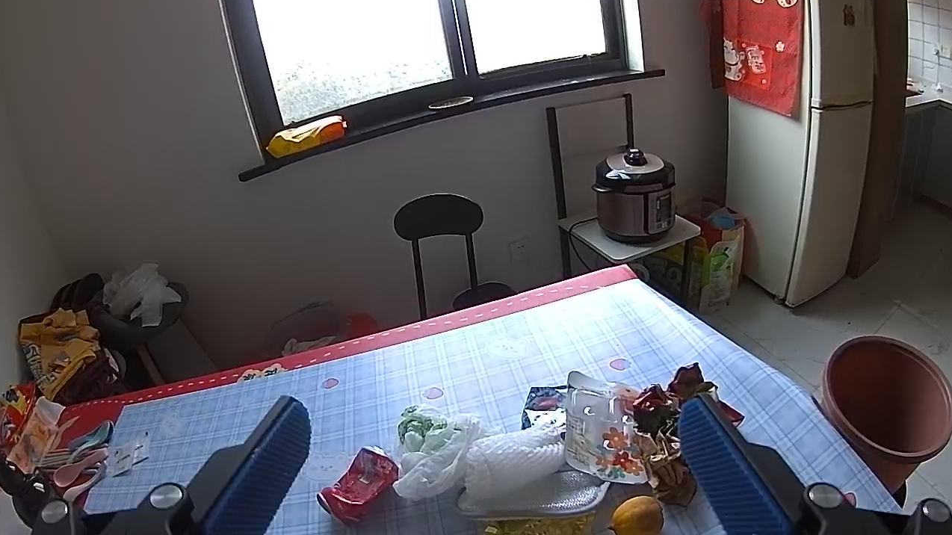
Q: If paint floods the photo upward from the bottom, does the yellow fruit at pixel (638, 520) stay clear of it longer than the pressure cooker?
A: No.
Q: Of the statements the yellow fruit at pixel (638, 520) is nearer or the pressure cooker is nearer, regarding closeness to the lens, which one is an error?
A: The pressure cooker is nearer.
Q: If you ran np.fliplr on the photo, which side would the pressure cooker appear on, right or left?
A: Left.
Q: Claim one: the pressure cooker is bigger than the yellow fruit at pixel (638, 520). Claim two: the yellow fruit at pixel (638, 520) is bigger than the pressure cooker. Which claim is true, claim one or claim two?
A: Claim one.
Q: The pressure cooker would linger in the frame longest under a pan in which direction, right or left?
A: Right.
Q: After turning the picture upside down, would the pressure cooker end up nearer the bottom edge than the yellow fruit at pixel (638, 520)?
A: Yes.
